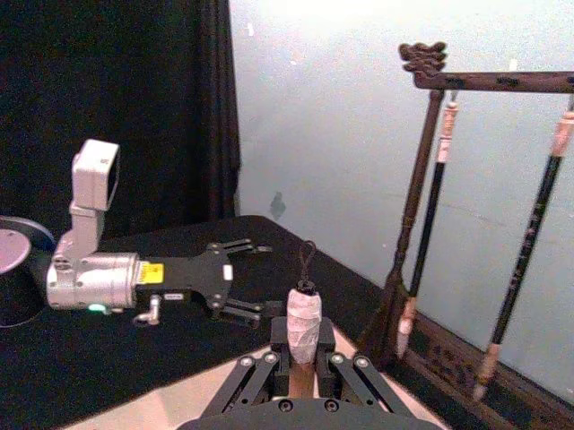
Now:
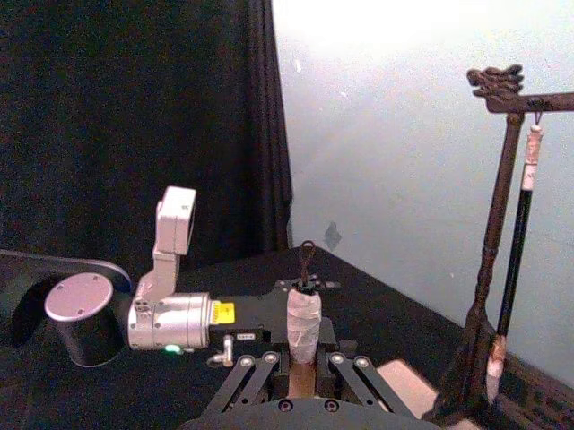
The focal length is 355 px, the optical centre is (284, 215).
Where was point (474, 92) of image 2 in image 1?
[404, 67]
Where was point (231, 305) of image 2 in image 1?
[161, 265]
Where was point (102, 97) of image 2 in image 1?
[30, 42]
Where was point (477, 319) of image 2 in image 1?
[394, 282]
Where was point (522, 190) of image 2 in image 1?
[437, 162]
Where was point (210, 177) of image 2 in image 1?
[154, 140]
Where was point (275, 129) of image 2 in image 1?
[225, 94]
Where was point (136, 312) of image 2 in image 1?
[56, 270]
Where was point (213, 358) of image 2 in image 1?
[139, 317]
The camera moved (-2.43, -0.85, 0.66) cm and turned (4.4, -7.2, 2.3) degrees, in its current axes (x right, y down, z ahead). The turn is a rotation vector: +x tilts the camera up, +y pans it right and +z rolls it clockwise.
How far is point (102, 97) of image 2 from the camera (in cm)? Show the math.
Match in image 1: (30, 42)
Lens distortion: small
Without the rotation = (30, 42) rotated by (-4.4, 7.2, -2.3) degrees = (93, 94)
Shift in x = 93 - 102 = -9 px, too small to triangulate
Depth ≈ 77.9 cm
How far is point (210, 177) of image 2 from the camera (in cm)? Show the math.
Match in image 1: (154, 140)
Lens distortion: small
Without the rotation = (154, 140) rotated by (-4.4, 7.2, -2.3) degrees = (202, 174)
Shift in x = 202 - 210 = -8 px, too small to triangulate
Depth ≈ 93.8 cm
